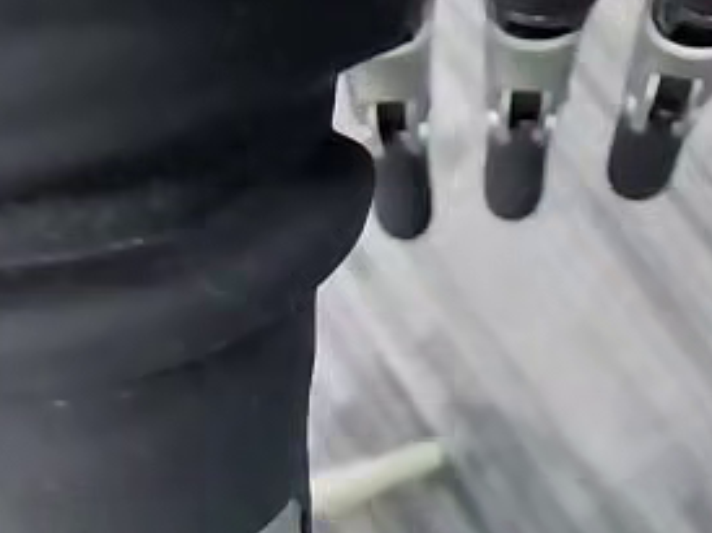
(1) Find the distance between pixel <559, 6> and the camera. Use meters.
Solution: 0.122 meters
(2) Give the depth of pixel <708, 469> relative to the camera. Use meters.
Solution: 0.542 meters
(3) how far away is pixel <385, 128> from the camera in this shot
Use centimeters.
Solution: 15.4 centimeters
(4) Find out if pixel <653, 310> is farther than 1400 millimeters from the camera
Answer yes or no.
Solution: no
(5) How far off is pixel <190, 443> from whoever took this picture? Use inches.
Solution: 2.8 inches
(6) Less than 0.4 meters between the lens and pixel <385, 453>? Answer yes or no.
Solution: no
